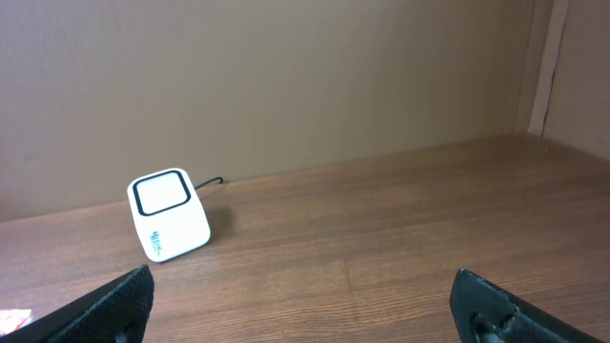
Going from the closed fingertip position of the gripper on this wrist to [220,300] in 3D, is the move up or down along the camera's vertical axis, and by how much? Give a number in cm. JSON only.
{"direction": "down", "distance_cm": 11.3}

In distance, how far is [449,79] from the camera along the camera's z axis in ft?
2.01

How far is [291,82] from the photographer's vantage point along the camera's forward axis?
1.903ft

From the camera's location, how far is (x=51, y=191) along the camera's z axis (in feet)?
2.01

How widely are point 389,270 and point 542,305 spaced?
14.5 cm

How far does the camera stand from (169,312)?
0.34 metres

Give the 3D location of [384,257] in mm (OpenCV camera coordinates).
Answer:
(101, 107, 378)

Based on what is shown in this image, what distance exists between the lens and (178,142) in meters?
0.60

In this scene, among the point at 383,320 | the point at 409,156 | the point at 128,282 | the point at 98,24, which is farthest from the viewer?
the point at 409,156

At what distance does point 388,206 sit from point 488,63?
14.96 inches

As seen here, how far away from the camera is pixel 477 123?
25.93 inches

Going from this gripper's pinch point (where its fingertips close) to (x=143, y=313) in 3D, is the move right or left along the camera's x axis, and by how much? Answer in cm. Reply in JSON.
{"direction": "left", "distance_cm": 4.6}

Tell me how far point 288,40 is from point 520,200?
0.45 m

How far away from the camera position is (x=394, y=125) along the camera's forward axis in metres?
0.64

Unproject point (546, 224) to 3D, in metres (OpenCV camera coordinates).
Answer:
(0.315, 0.069, 0.394)

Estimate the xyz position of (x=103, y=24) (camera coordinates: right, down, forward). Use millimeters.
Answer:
(-328, -242, 505)

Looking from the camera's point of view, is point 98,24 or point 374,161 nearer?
point 98,24

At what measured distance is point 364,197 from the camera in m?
0.51

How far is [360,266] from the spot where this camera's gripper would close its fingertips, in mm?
295

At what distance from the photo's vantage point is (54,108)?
0.55 metres

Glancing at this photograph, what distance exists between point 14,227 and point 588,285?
885mm

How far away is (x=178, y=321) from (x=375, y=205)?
313 millimetres

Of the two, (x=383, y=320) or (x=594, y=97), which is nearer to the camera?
(x=383, y=320)

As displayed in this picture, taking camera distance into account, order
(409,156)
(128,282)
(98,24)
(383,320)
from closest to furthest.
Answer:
(128,282)
(383,320)
(98,24)
(409,156)

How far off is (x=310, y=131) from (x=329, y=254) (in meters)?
0.29

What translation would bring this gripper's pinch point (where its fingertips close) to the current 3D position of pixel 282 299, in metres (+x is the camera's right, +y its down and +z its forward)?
(-0.021, 0.107, 0.245)
